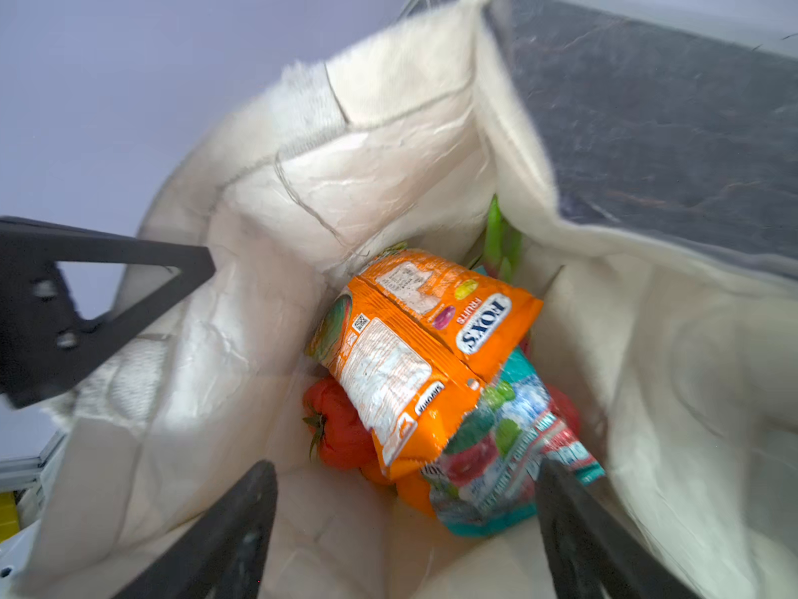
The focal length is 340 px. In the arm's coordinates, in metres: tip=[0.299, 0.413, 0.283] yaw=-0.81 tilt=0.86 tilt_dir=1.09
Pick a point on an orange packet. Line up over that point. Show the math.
Orange packet: pixel (403, 357)
Going straight down, the gripper lands at: (480, 439)
Offset right in the image ≈ -0.038 m
Offset up in the image ≈ 0.049 m
Image right, in the arm's axes = (cos(yaw), sin(yaw)) = (cos(-0.81), sin(-0.81)) = (0.689, -0.724)
Image up, in the arm's axes = (-sin(yaw), cos(yaw)) = (0.724, 0.689)
Move = offset right × image right + offset up × image up = -0.038 × (0.689, -0.724) + 0.049 × (0.724, 0.689) = (0.009, 0.061) m
New position = tip + move = (0.299, 0.413) + (0.009, 0.061) = (0.308, 0.474) m
Distance to move = √(0.009² + 0.061²) = 0.062 m
Lined up already (within 0.02 m)? 0.062 ≥ 0.02, so no
